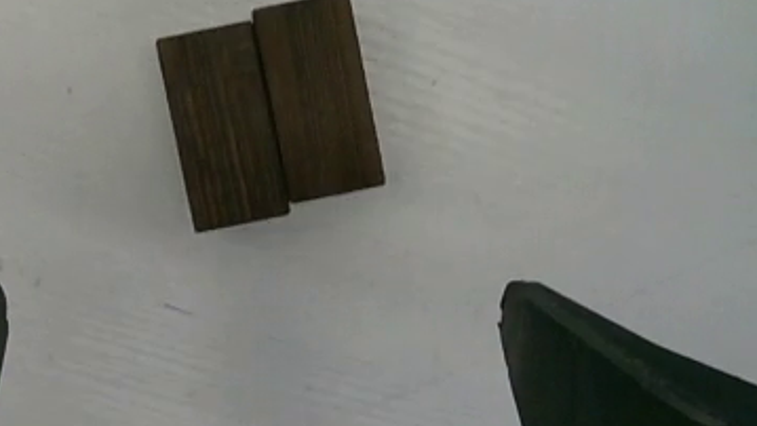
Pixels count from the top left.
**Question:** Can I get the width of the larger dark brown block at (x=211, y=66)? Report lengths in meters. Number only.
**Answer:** 0.029

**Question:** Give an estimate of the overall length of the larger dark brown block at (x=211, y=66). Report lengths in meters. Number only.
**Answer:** 0.057

